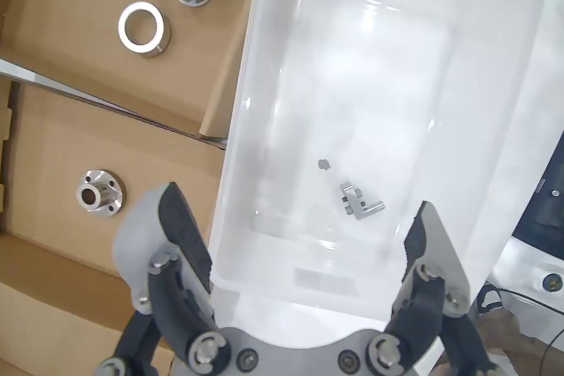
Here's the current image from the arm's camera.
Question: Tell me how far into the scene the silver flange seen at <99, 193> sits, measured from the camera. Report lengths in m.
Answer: ~0.263 metres.

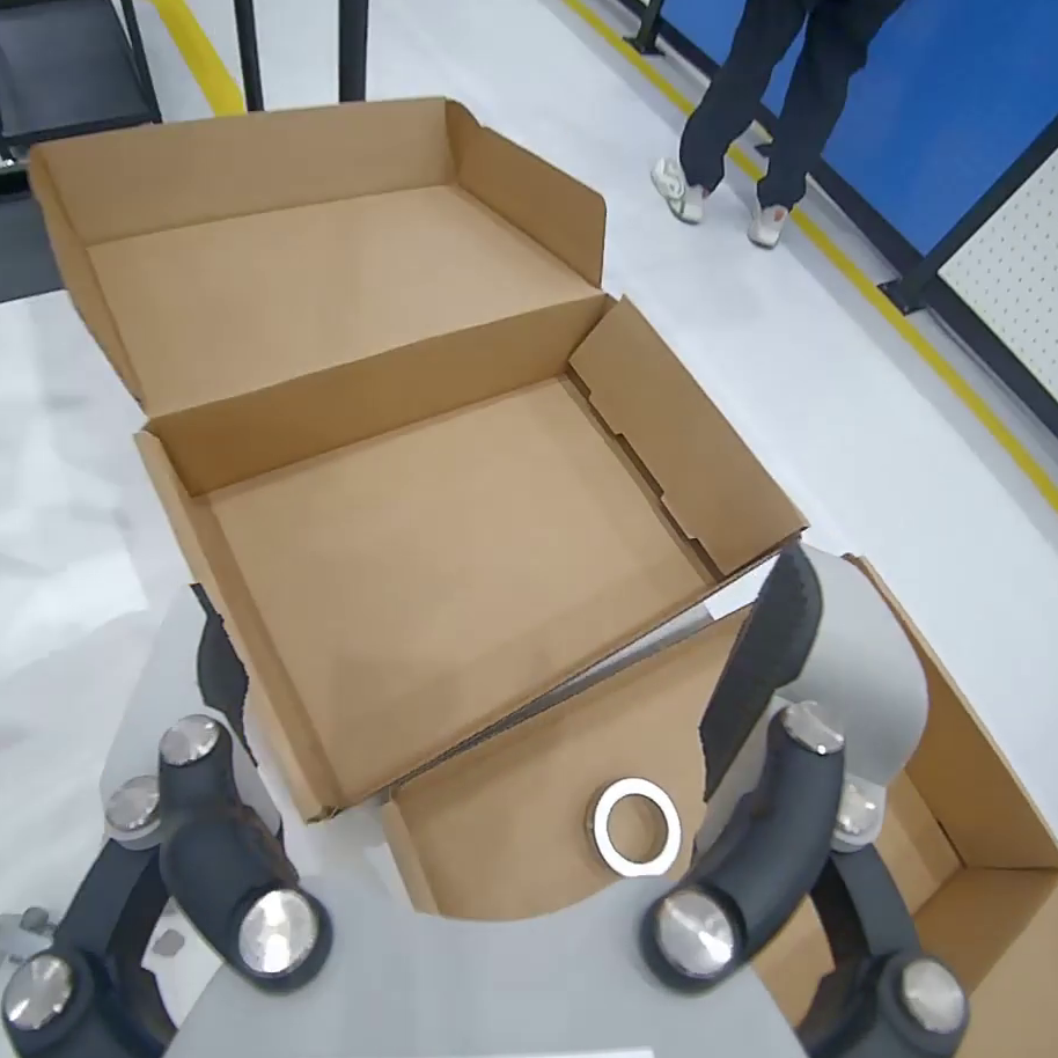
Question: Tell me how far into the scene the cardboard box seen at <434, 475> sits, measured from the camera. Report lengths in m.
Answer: ~0.368 metres.

